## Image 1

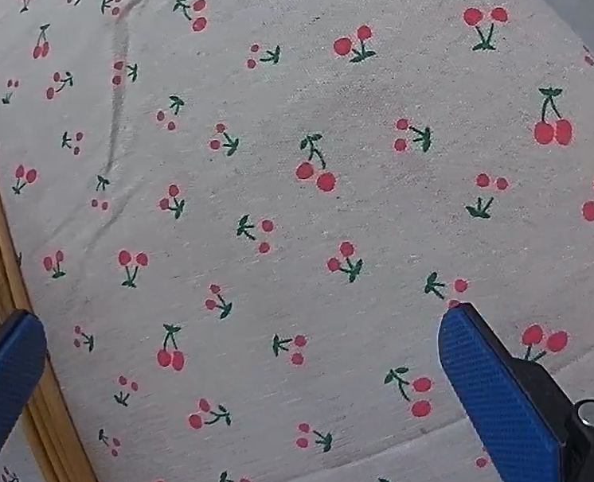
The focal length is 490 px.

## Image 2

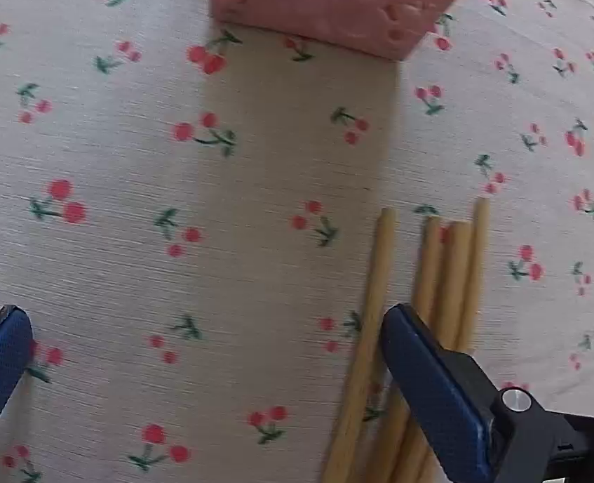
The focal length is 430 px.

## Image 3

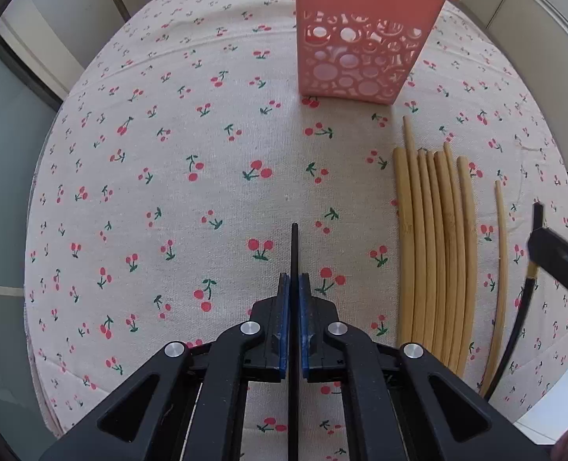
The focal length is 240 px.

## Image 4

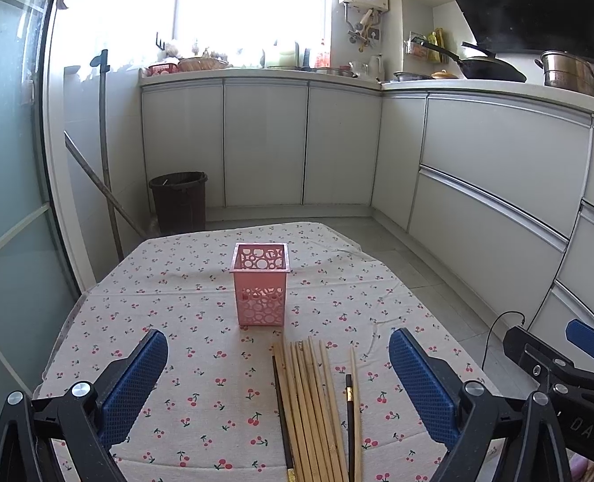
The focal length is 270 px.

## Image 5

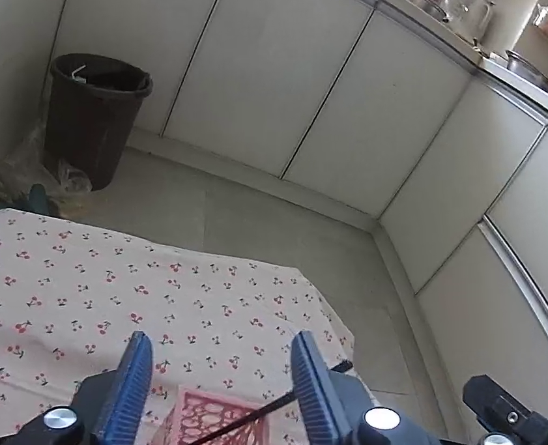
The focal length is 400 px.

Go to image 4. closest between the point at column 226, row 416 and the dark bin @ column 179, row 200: the point at column 226, row 416
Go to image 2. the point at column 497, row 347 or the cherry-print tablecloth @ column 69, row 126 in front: the cherry-print tablecloth @ column 69, row 126
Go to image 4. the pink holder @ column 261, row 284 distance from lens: 36 cm
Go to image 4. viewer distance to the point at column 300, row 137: 129 cm
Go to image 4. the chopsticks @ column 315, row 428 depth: 24 cm
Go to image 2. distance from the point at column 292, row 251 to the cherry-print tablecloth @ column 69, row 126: 7 cm
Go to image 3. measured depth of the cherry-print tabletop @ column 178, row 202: 14 cm
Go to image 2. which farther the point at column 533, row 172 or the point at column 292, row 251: the point at column 533, row 172
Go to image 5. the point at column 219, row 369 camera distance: 42 cm
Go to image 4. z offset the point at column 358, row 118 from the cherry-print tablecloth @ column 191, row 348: 97 cm
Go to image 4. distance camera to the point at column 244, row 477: 18 cm
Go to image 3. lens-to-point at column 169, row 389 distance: 5 cm
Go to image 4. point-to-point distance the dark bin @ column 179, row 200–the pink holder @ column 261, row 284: 81 cm
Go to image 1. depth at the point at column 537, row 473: 7 cm
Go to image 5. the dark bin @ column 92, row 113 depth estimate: 81 cm
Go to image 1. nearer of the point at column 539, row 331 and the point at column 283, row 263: the point at column 539, row 331
